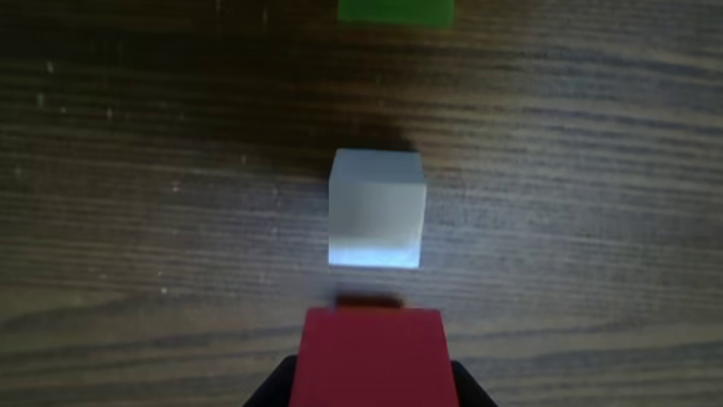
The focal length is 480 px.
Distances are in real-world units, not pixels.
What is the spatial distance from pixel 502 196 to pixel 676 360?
10.1 centimetres

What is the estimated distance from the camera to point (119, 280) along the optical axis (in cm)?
17.0

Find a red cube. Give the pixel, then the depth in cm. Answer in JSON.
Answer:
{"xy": [375, 382], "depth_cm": 8.0}

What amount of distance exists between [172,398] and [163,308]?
45 mm

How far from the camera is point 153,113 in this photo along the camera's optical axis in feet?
0.47

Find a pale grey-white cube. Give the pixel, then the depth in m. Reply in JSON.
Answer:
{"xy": [377, 209], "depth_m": 0.127}

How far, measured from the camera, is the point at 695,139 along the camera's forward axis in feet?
0.47

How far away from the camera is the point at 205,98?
0.14 meters

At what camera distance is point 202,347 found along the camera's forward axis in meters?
0.18

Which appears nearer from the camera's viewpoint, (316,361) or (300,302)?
(316,361)

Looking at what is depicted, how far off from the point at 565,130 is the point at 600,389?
11.0cm

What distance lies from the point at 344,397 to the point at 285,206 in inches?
3.48

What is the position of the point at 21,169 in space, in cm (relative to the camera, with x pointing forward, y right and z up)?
(15.3, -10.8, 1.1)

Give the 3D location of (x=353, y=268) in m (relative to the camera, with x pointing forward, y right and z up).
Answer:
(0.166, -0.003, -0.023)

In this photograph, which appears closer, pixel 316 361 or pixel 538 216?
pixel 316 361

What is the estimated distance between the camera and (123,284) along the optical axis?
0.560ft

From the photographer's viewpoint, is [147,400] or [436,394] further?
[147,400]

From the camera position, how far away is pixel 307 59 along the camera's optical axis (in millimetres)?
138

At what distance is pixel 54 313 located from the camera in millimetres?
177
